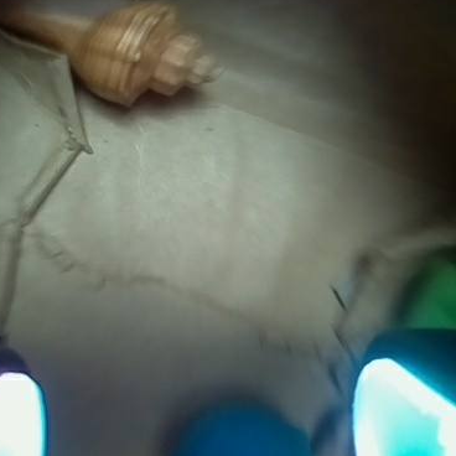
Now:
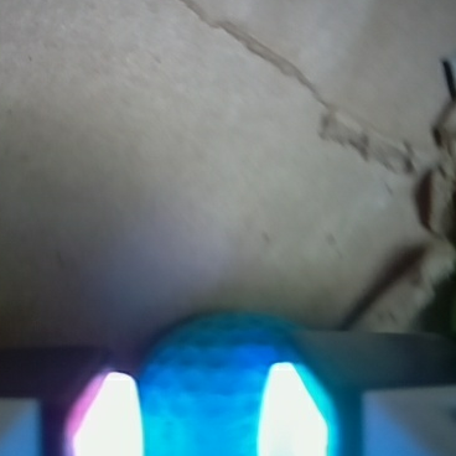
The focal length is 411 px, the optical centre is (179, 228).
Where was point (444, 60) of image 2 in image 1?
[334, 289]
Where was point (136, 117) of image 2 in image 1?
[149, 354]
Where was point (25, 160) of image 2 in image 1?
[90, 385]
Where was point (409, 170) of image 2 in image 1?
[320, 362]
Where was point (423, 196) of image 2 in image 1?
[335, 375]
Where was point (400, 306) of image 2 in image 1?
[333, 448]
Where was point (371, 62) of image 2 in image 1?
[285, 300]
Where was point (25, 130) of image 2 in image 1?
[90, 369]
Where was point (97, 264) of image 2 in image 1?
[133, 439]
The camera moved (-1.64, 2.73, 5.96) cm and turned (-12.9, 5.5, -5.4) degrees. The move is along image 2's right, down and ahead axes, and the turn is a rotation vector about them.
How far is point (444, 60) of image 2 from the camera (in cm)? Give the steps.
In image 1: (334, 289)
Lens distortion: too large to triangulate
Estimated depth ≈ 7.8 cm
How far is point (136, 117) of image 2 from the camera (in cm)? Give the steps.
In image 1: (149, 354)
Lens distortion: small
Without the rotation = (149, 354) rotated by (12.9, -5.5, 5.4) degrees = (104, 254)
Disparity in y = 254 - 117 = 137 px
Pixels from centre = 254 - 228 = 26 px
Depth = (focal length * move down - pixels from centre * move ahead) / disparity = (411 * 2.73 - 26 * 5.96) / 137 = (1122.03 - 154.96) / 137 = 967.07 / 137 = 7.1 cm
